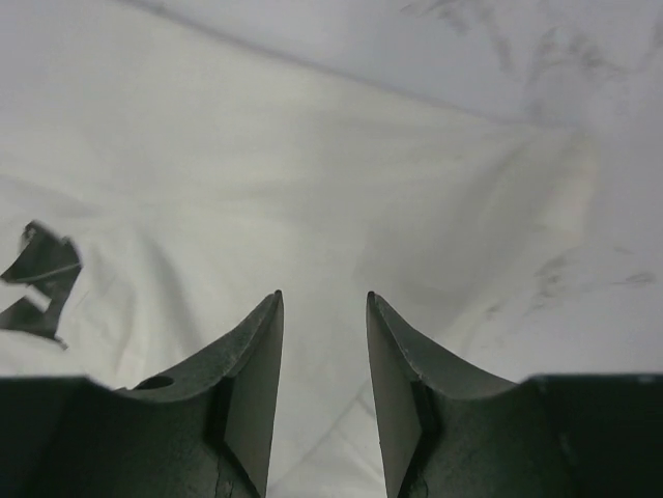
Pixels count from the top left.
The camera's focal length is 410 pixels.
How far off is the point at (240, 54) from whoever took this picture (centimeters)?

The distance from the camera to the point at (240, 54) is 21.3 cm.

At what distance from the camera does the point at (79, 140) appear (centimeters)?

The depth of the point at (79, 140) is 23.1 cm.

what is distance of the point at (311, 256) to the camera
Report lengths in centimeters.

Along the camera's viewing axis, the point at (311, 256) is 22.6 cm out.

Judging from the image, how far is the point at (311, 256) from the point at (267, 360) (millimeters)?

Going straight from the point at (311, 256) to the point at (267, 360) covers 119 mm.

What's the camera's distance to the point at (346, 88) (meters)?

The point at (346, 88) appears at a camera distance of 0.209 m.

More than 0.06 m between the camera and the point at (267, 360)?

yep

